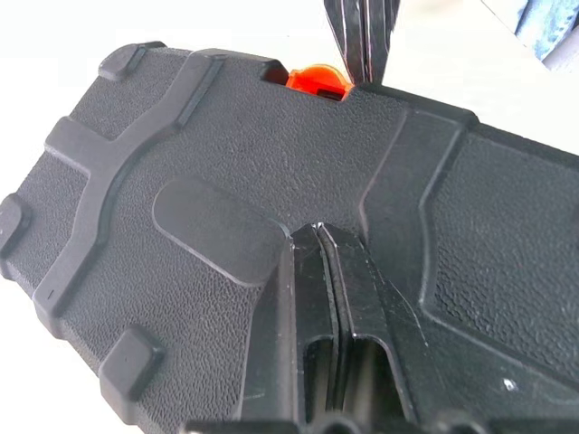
Range to pixel (161, 237)? [meters] -> 0.131
Figure out whether pixel (439, 174) or the latch at (317, 79) is nearer the camera. -> pixel (439, 174)
which one is more distant pixel (61, 302) or pixel (497, 314) -> pixel (61, 302)
